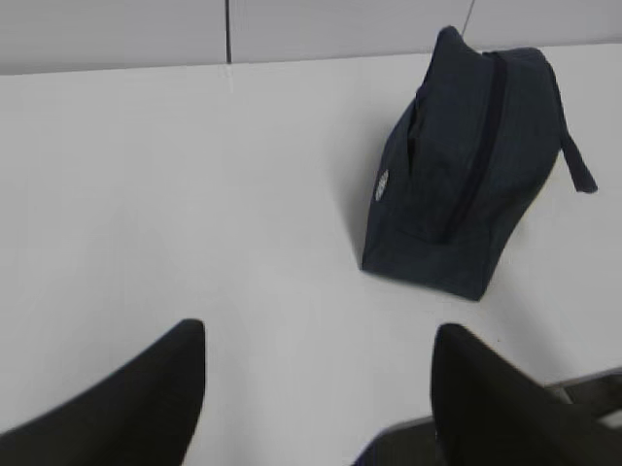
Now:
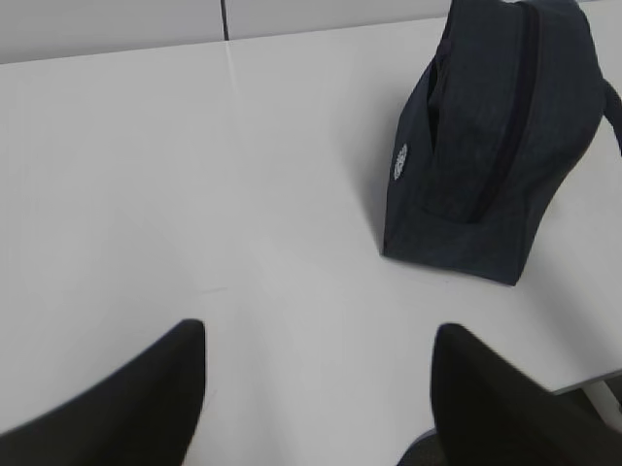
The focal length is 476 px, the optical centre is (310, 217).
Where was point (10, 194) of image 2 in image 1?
[18, 195]
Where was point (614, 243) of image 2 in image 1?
[570, 269]
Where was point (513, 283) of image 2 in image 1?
[477, 300]
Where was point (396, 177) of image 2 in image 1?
[377, 198]
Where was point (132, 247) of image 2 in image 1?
[132, 250]
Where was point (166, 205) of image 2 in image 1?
[165, 213]
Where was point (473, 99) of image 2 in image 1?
[445, 136]
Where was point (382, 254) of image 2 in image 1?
[361, 268]
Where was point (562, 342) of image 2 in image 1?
[517, 355]
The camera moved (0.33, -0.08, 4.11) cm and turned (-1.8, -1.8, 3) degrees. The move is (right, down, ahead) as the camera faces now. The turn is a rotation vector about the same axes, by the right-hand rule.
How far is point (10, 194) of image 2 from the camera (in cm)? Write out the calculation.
Same point in image 1: (18, 195)
Lens distortion: small
With the camera's turn undone = (18, 195) rotated by (1.8, 1.8, -3) degrees = (37, 195)
Shift in x = 37 - 10 = 27 px
Pixels from centre = 37 - 310 = -273 px
Depth = (focal length * move right - pixels from centre * move ahead) / shift = (476 * 0.33 - (-273) * 4.11) / 27 = (157.08 - (-1122.03)) / 27 = 1279.11 / 27 = 47.4 cm
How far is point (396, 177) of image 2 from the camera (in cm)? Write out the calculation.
Same point in image 1: (377, 198)
Lens distortion: small
With the camera's turn undone = (377, 198) rotated by (1.8, 1.8, -3) degrees = (391, 179)
Shift in x = 391 - 396 = -5 px, too small to triangulate
Estimated depth: about 42.1 cm
